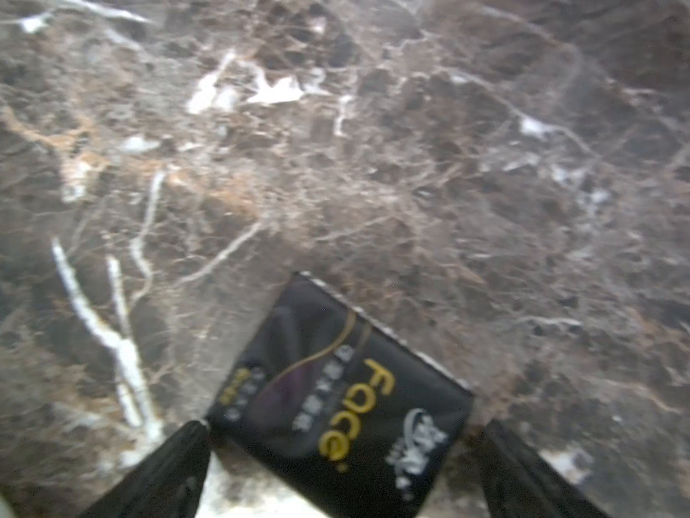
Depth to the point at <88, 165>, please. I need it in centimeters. 11 centimeters
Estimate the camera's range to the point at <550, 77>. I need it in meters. 0.11 meters
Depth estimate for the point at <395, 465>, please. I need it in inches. 3 inches
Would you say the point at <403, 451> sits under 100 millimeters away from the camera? yes
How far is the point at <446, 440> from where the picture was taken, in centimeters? 8 centimeters
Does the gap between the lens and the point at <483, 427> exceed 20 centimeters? no
